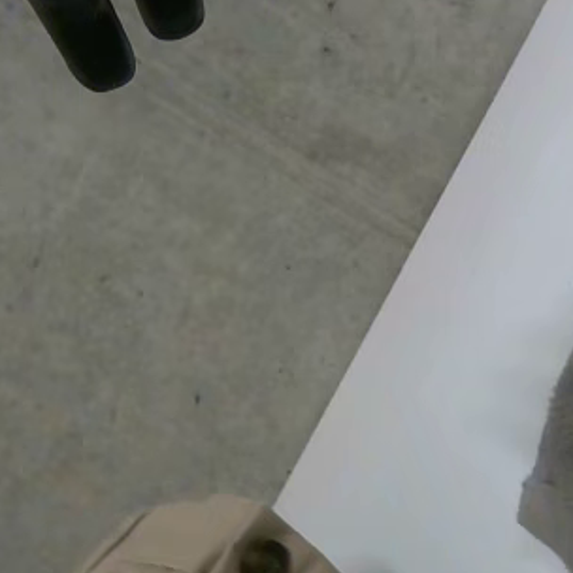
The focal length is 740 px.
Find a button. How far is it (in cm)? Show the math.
Location: (266, 562)
Endpoints: (238, 565), (289, 565)
Size in pixels = 289 - 238 = 51 px
Actual size ≈ 1.9 cm
Distance from the camera = focal length * actual size / size in pixels = 740 * 1.9 / 51 = 27.6 cm
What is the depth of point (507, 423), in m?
0.342
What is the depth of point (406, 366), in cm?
50.4
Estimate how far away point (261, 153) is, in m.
0.624
